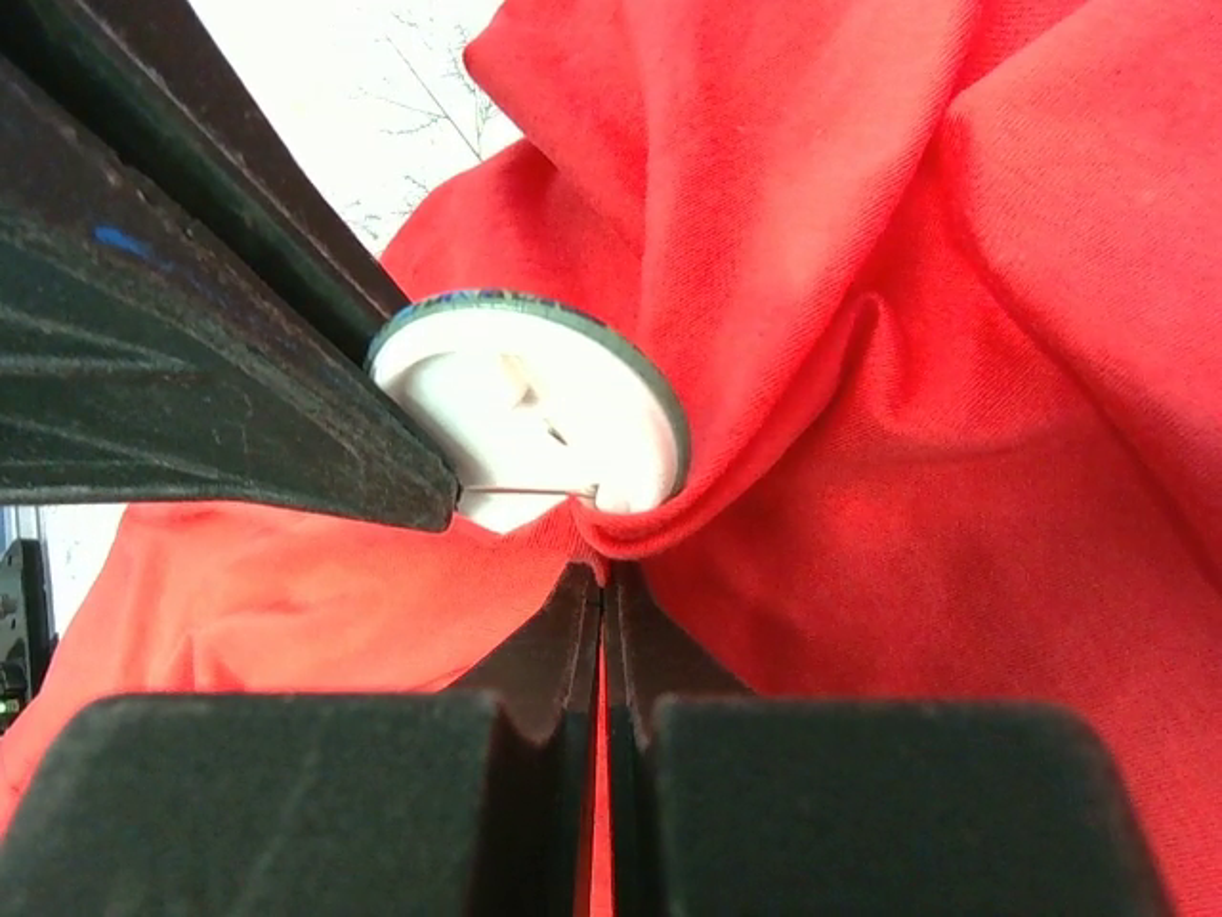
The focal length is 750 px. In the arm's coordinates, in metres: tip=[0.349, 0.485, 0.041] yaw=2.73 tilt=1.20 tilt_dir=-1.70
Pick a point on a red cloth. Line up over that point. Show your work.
Red cloth: at (905, 237)
Where the gripper would land: (604, 563)
Error right in the image ≈ 0.061 m
Error up in the image ≈ 0.052 m
Image right, in the arm's axes = (cos(yaw), sin(yaw)) = (cos(2.73), sin(2.73)) = (-0.916, 0.400)
Image up, in the arm's axes = (-sin(yaw), cos(yaw)) = (-0.400, -0.916)
Move = error right × image right + error up × image up = 0.061 × (-0.916, 0.400) + 0.052 × (-0.400, -0.916) = (-0.077, -0.023) m
Target = tip + move = (0.349, 0.485) + (-0.077, -0.023) = (0.272, 0.462) m
Length of the move = √((-0.077)² + (-0.023)²) = 0.080 m
Lined up to begin with (within 0.02 m)? 0.080 ≥ 0.02, so no
